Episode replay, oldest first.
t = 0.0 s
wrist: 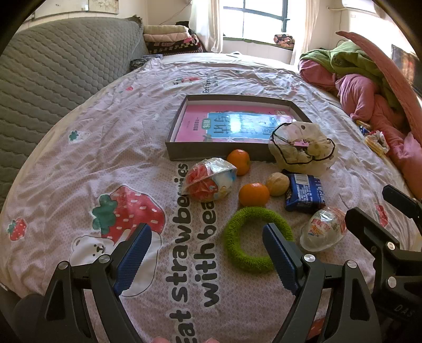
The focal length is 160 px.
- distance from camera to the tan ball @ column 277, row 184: 20.0 cm
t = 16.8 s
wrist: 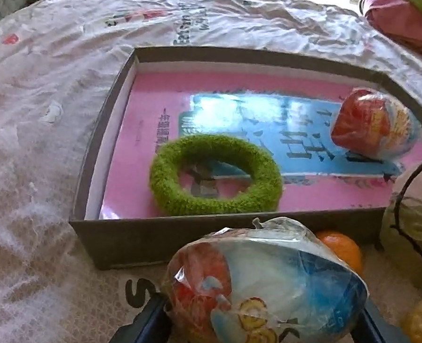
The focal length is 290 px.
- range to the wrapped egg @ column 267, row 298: 7.3 cm
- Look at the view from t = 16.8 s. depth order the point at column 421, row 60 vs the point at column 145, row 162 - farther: The point at column 421, row 60
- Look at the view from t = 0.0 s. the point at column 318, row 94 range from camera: 53.5 cm
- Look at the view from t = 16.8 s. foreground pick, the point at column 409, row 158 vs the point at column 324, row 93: The point at column 409, row 158
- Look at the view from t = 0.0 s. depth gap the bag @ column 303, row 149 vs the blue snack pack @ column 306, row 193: 3.9 cm
